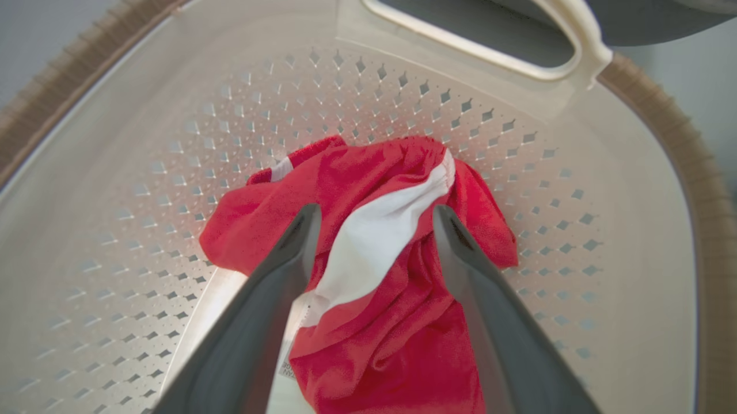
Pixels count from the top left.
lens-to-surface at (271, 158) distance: 20 cm.
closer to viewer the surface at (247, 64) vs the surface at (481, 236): The surface at (247, 64).
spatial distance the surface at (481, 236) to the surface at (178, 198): 17 cm.
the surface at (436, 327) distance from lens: 18 cm.
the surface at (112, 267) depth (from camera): 12 cm.
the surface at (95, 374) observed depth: 13 cm.
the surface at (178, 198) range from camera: 14 cm.
